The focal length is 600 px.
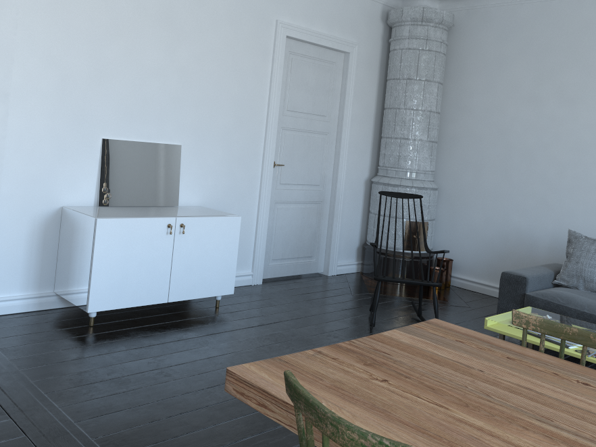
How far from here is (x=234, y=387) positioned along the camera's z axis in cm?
163

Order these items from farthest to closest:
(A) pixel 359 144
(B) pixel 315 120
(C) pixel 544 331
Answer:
(A) pixel 359 144 → (B) pixel 315 120 → (C) pixel 544 331

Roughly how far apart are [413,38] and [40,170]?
3.91 metres

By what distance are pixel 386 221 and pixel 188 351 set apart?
307cm

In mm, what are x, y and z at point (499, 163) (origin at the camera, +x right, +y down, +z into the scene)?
(2056, -620, 6094)

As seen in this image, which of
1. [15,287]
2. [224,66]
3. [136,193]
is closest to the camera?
[15,287]

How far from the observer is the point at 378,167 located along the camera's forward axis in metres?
6.51

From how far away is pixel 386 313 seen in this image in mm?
5141

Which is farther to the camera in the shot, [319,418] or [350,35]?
[350,35]

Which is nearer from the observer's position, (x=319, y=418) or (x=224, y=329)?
(x=319, y=418)

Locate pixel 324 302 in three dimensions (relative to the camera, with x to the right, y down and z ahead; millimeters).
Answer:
(224, 670, 5297)

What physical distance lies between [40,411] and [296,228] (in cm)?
349

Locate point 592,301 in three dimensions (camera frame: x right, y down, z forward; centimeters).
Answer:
(221, 57, 462)

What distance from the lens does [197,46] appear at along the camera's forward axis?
4.79 m

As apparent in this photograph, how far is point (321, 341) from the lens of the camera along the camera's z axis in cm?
426

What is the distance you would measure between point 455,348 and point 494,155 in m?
4.49

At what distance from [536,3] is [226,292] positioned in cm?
412

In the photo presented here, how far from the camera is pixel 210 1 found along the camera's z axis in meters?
4.80

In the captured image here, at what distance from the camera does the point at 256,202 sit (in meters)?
5.53

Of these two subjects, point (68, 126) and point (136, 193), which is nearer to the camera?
point (68, 126)

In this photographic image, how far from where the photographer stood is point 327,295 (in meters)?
5.54

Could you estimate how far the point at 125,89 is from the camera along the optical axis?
442cm

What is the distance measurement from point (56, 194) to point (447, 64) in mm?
4347
